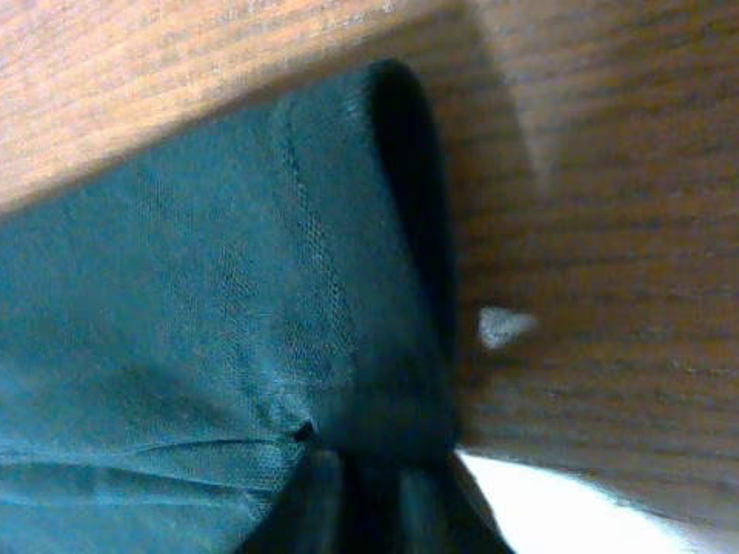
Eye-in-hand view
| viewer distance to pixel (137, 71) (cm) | 10.8 |
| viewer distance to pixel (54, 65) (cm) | 12.0 |
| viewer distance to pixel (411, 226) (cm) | 8.3 |
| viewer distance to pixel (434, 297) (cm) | 8.7 |
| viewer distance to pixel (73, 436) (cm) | 14.8 |
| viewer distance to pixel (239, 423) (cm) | 11.6 |
